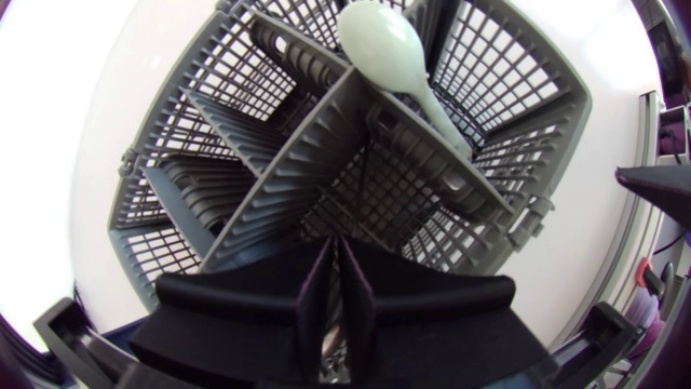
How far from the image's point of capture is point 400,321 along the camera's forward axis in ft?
0.113

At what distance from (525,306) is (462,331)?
218 millimetres

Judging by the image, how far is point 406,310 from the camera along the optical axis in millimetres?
34

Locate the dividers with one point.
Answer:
(313, 146)

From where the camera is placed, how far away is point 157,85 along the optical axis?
0.236 metres

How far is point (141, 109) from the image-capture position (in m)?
0.244

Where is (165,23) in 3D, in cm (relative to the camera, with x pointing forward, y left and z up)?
(23.8, 24.5, 22.1)

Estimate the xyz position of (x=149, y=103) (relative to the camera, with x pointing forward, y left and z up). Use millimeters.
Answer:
(240, 241, 95)

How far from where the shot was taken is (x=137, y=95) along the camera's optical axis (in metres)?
0.247

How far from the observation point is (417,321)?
3.4 centimetres

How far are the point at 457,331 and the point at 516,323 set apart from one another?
0.53 inches

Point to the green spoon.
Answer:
[394,49]

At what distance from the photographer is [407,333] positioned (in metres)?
0.033

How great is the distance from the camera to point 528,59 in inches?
5.74
